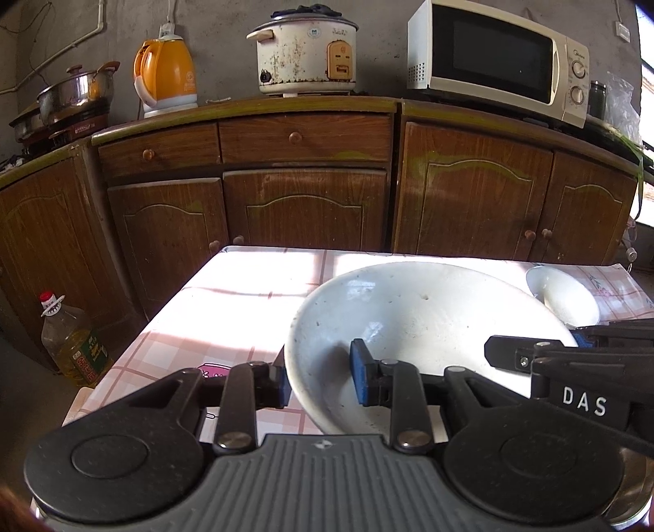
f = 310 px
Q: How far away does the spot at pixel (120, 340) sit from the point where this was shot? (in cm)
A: It's 82.8 cm away.
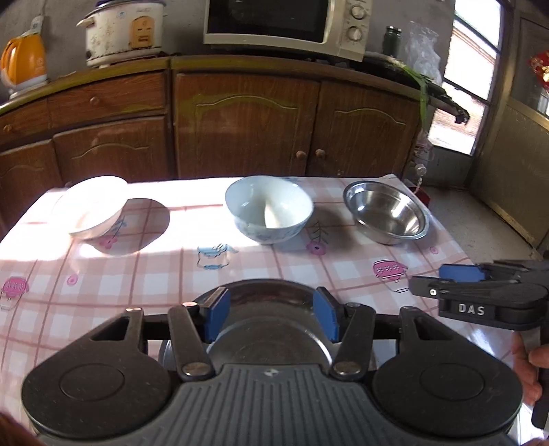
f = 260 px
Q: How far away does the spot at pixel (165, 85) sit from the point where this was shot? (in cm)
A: It's 51.3 cm away.
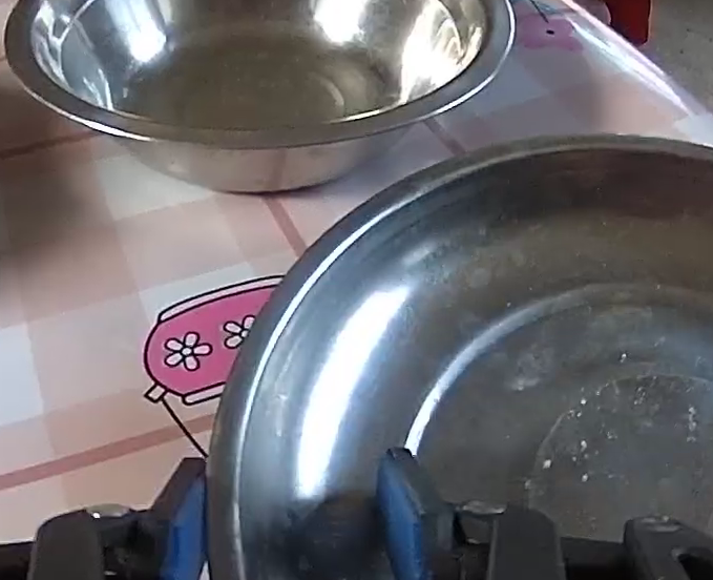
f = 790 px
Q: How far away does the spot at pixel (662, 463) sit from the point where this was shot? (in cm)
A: It's 17.7 cm away.
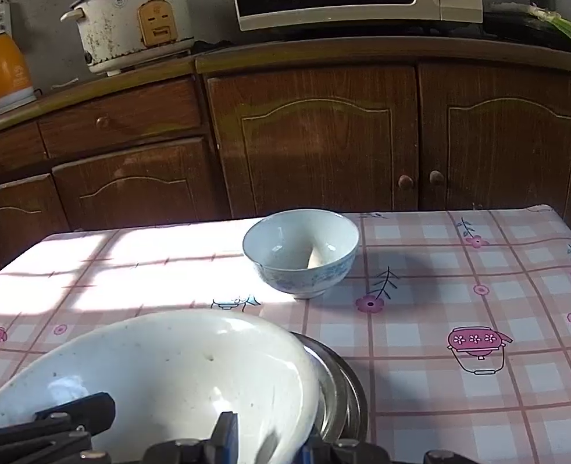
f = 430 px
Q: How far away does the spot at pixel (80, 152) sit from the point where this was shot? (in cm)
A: It's 83.9 cm away.
